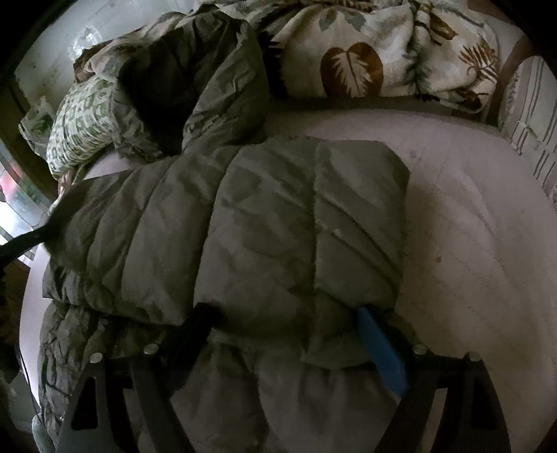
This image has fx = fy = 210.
### What's the camera depth reading for the olive quilted puffer jacket at x=278, y=216? (Unit: inches) A rough figure will do.
5 inches

### For this image, is the point at x=363, y=186 less than 10 inches away from the camera? True or false?
true

### From the camera, how far is the point at x=232, y=88? (Unit: inches) A rough figure will do.
8 inches

### What depth does the camera see the point at x=175, y=137 at? (Unit: inches) A rough figure will do.
11 inches

### From the camera, how far is the point at x=232, y=352? (Unit: inches) A rough figure will do.
5 inches

### Compute the depth of the point at x=399, y=117 in camera coordinates. (Unit: inches) A rough figure will do.
11 inches

### Tell me how far into the scene the point at x=296, y=171 sits, measured from the camera. (Unit: inches) A rough figure will do.
5 inches

